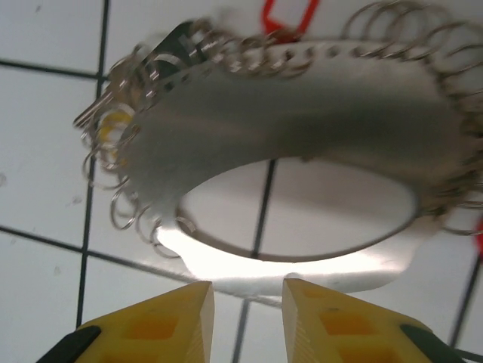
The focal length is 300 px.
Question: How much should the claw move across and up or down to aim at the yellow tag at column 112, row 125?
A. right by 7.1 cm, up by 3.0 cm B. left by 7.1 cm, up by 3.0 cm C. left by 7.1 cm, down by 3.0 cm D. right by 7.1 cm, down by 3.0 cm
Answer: B

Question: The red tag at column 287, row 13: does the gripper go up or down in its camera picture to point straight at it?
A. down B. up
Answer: B

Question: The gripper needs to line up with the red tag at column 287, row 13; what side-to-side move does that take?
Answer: Right by 1.9 cm

